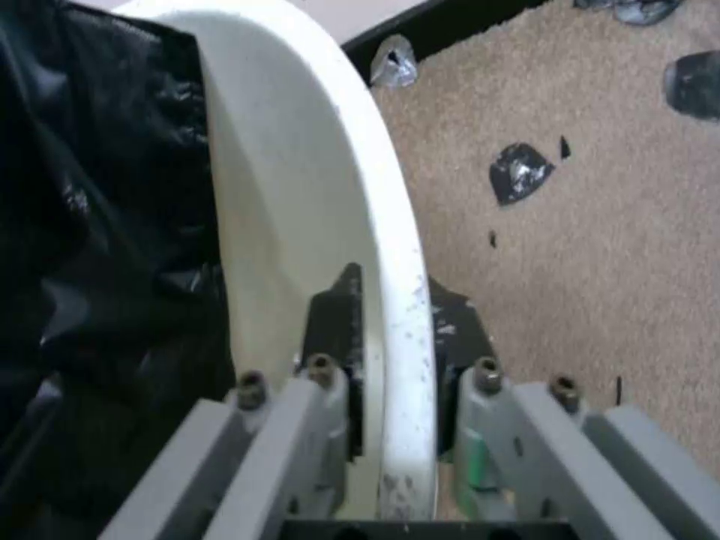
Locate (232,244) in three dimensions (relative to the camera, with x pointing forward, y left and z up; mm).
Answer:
(210, 74, 13)

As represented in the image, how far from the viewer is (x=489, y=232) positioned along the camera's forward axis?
0.384m

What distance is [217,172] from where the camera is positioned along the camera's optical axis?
192 millimetres

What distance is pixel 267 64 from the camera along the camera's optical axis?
0.147 metres

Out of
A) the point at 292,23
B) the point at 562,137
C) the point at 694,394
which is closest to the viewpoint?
the point at 292,23

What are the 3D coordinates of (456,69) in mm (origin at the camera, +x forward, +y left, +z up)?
(457, -120, 193)

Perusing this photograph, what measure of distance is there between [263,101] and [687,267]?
0.371 m

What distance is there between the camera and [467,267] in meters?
0.380

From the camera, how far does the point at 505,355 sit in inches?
13.54

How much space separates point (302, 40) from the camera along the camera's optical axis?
130 millimetres

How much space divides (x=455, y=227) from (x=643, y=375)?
0.192 meters

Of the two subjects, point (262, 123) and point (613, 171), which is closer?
point (262, 123)

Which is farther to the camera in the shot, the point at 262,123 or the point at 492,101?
the point at 492,101

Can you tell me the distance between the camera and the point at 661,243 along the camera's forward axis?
33.2 centimetres

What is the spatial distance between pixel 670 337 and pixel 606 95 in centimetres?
20.3

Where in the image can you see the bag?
[90,226]

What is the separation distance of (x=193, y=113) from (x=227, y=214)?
44mm

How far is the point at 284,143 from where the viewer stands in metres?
0.167
